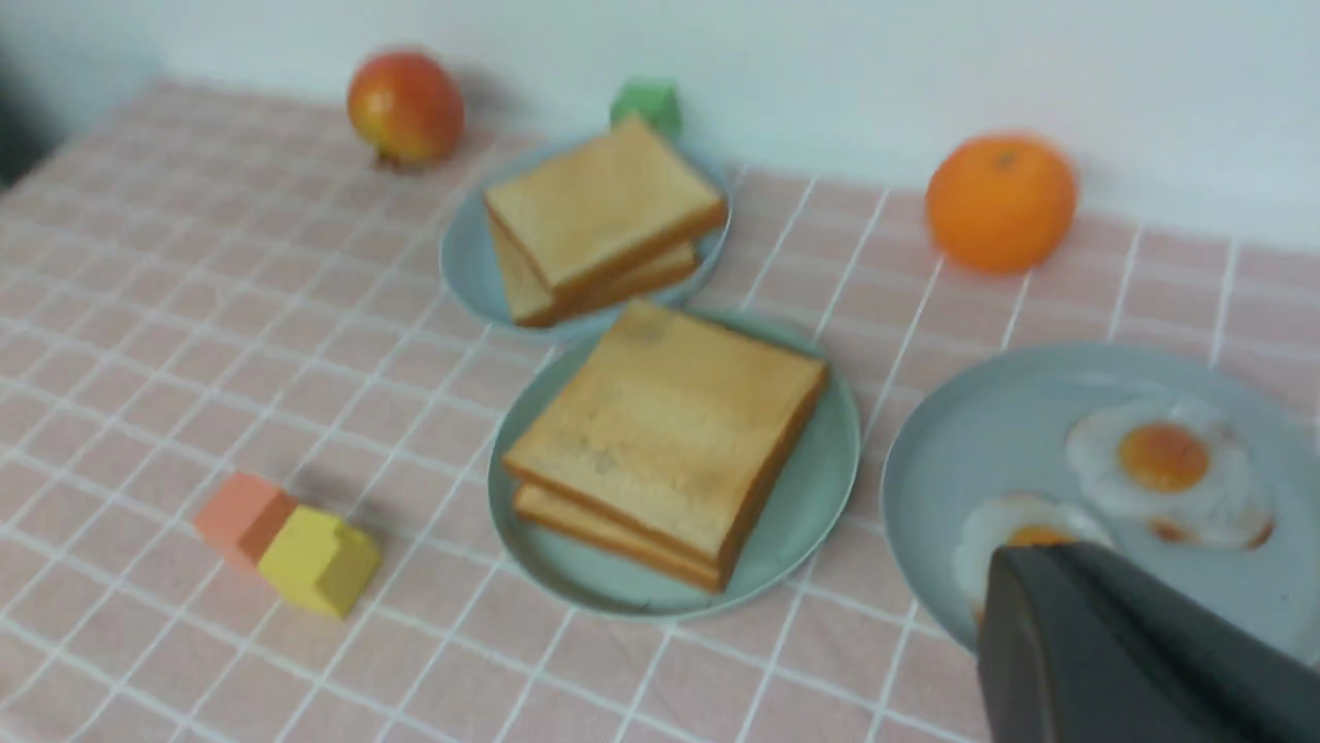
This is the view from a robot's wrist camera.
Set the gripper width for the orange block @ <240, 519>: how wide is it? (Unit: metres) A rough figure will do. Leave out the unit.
0.04
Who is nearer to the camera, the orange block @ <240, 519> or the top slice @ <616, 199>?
orange block
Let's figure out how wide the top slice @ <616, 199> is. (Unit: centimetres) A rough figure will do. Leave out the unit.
12
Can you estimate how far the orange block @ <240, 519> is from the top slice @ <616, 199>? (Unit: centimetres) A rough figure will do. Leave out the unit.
27
